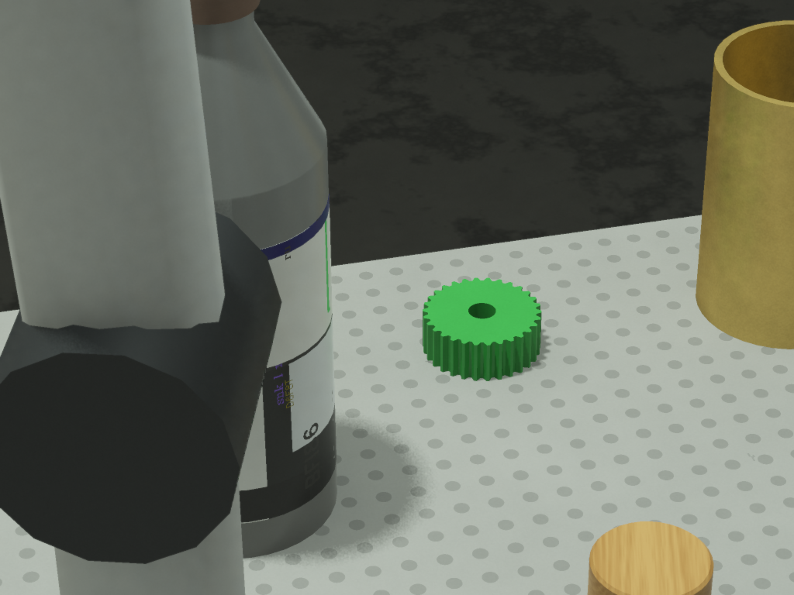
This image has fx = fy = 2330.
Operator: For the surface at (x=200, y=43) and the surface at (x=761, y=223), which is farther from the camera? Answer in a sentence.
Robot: The surface at (x=761, y=223) is the more distant one.
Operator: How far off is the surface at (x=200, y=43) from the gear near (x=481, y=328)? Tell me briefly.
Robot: Somewhere around 205 mm.
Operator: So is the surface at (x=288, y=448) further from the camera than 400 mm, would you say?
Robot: yes
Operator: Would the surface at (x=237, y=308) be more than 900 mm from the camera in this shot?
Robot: no
